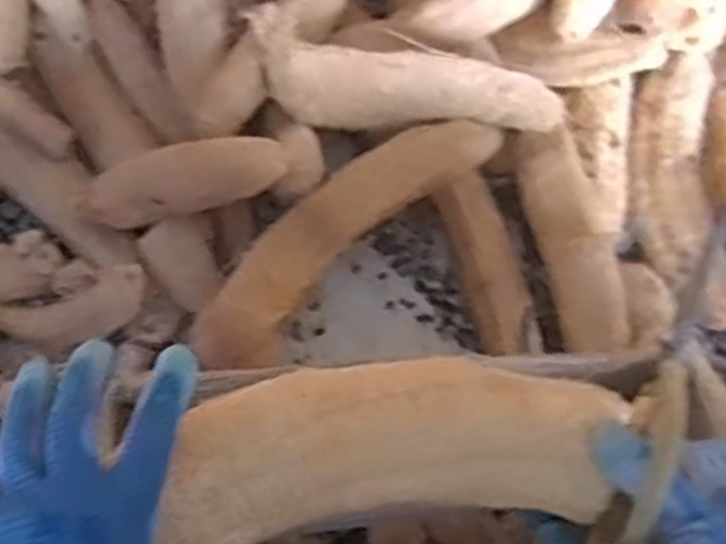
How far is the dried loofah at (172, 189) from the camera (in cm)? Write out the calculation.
Endpoints: (81, 206), (285, 154)
Physical span: about 19.6 cm
Span in pixels = sqrt((285 - 81)^2 + (206 - 154)^2) = 211 px
Focal length: about 850 px
Depth = focal length * physical span / span in pixels = 850 * 19.6 / 211 = 79.0 cm
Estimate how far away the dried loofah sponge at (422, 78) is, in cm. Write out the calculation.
Endpoints: (254, 35), (564, 119)
Physical span: about 31.2 cm
Span in pixels = sqrt((564 - 254)^2 + (119 - 35)^2) = 321 px
Depth = focal length * physical span / span in pixels = 850 * 31.2 / 321 = 82.6 cm
